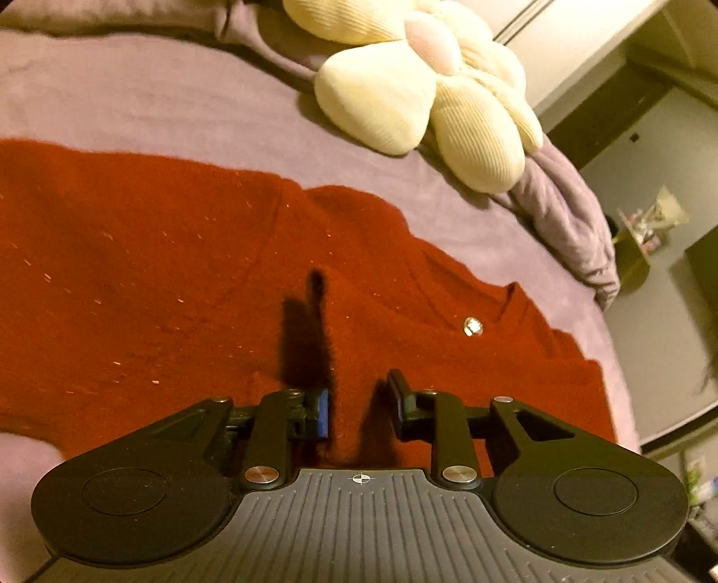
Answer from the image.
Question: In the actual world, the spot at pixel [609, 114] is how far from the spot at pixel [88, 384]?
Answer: Approximately 148.9 inches

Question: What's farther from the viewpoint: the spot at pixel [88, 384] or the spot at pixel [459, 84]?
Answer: The spot at pixel [459, 84]

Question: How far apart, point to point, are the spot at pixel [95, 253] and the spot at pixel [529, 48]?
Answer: Approximately 83.4 inches

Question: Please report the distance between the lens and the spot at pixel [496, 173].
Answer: Approximately 17.0 inches

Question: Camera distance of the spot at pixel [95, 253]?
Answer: Approximately 5.0 inches

